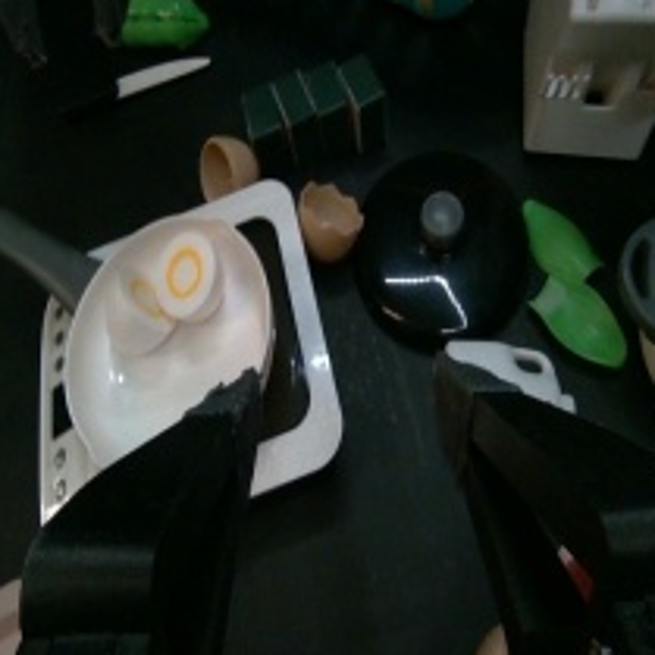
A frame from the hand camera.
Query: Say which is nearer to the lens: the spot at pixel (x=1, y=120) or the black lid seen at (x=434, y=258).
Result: the black lid seen at (x=434, y=258)
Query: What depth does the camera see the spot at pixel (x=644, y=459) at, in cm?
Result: approx. 8.4 cm
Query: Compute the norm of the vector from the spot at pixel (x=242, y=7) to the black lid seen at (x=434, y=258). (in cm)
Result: approx. 24.9 cm
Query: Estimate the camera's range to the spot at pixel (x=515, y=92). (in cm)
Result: approx. 35.4 cm
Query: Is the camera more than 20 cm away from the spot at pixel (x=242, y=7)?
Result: yes
